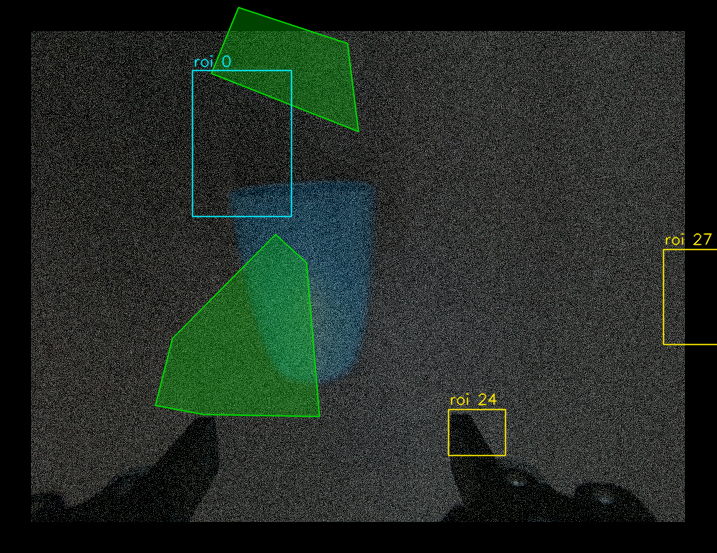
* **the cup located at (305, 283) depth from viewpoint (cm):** 19
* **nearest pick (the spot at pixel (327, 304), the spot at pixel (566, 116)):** spot at pixel (327, 304)
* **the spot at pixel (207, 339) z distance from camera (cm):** 27
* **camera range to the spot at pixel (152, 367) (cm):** 27
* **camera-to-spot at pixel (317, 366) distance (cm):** 21
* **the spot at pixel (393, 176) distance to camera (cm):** 25
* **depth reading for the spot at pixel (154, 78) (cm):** 23
